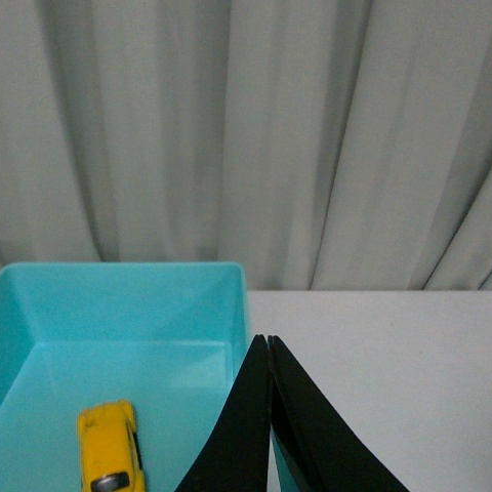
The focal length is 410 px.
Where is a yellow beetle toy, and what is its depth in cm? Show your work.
Pixel: (111, 461)
Opposite edges: (80, 450), (136, 445)
Apparent span = sqrt((136 - 80)^2 + (450 - 445)^2) = 56 px
Real span ≈ 4.2 cm
Depth = focal length * real span / apparent span = 410 * 4.2 / 56 = 30.8 cm
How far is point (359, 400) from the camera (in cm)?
40.3
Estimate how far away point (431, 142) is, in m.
0.42
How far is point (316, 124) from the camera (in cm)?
42.0
